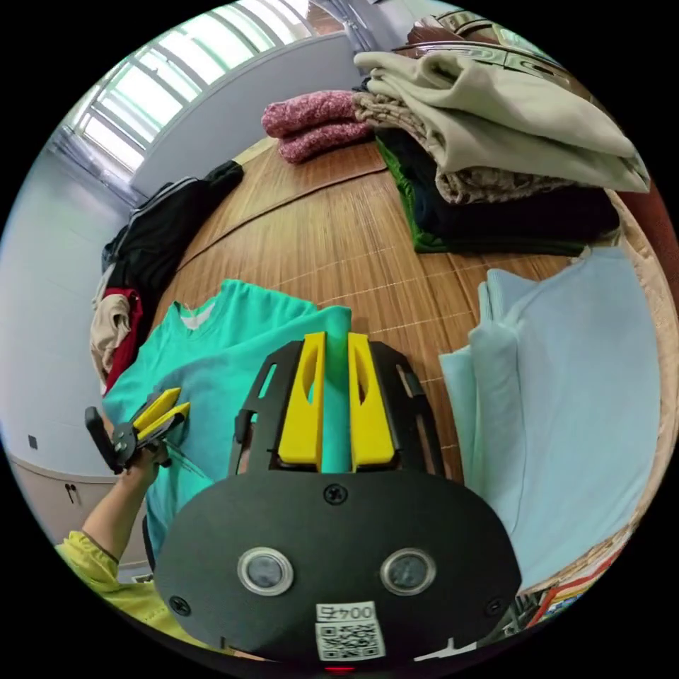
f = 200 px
Q1. Looking at this photo, is point (332, 277) or point (479, 219) farther from where the picture was taken?
A1. Point (332, 277).

Q2. Between point (424, 238) and point (209, 482), which is further from where the shot was taken?
A2. Point (209, 482).

Q3. Give me the range from the camera to point (429, 248). Give it in mm.
A3. 285 millimeters.

Q4. Point (404, 175) vs point (482, 352): is the first one farther from the camera? Return a boolean.
A4. True

Q5. Please determine how far apart point (429, 248) and point (209, 482) are. Give it in mm.
A5. 651 millimeters.

